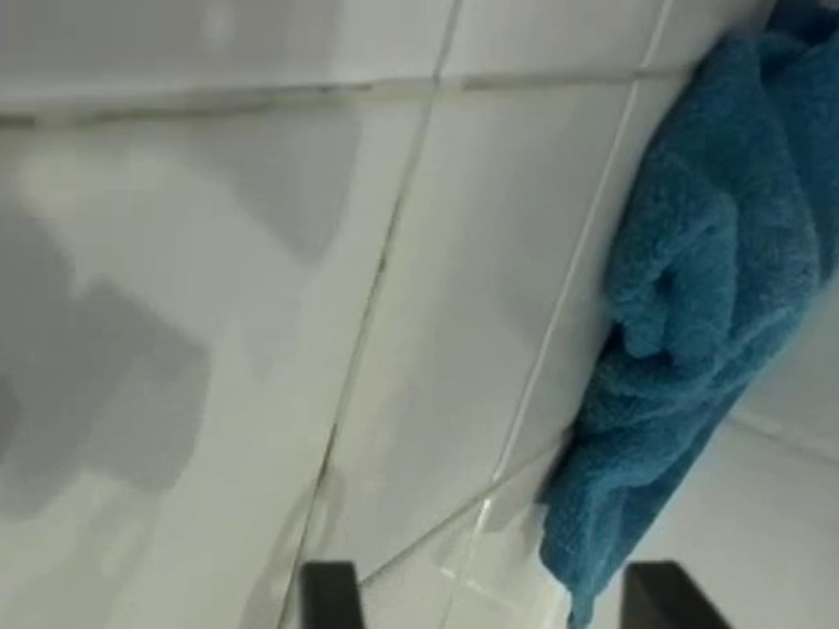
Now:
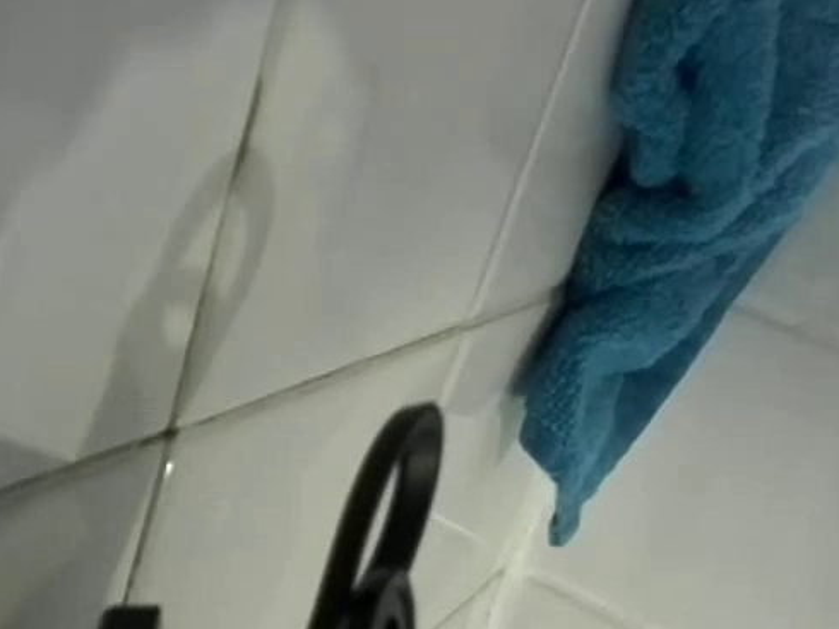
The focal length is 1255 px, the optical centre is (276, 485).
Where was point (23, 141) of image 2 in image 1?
[189, 534]
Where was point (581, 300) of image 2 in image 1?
[587, 438]
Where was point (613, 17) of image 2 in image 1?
[602, 246]
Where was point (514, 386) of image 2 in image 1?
[538, 498]
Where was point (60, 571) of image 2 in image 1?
out of view
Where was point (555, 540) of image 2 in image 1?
out of view
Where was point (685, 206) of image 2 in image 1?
[669, 374]
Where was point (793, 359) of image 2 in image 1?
[776, 462]
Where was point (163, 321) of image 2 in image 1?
[269, 586]
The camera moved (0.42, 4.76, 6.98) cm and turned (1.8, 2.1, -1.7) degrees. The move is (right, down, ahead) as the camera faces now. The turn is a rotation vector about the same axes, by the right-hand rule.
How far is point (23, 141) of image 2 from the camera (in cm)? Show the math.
Match in image 1: (189, 534)
Lens distortion: small
With the camera's turn undone = (189, 534) rotated by (-1.8, -2.1, 1.7) degrees = (140, 570)
Shift in y = 570 − 141 = 429 px
Pixels from centre = 570 − 485 = 85 px
Depth = (focal length × move down − pixels from centre × move ahead) / shift = (1255 × 4.76 − 85 × 6.98) / 429 = (5973.8 − 593.3) / 429 = 5380.5 / 429 = 12.5 cm
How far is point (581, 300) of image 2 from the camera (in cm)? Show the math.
Match in image 1: (587, 438)
Lens distortion: small
With the camera's turn undone = (587, 438) rotated by (-1.8, -2.1, 1.7) degrees = (539, 486)
Shift in y = 486 − 300 = 186 px
Pixels from centre = 486 − 485 = 1 px
Depth = (focal length × move down − pixels from centre × move ahead) / shift = (1255 × 4.76 − 1 × 6.98) / 186 = (5973.8 − 6.98) / 186 = 5966.82 / 186 = 32.1 cm
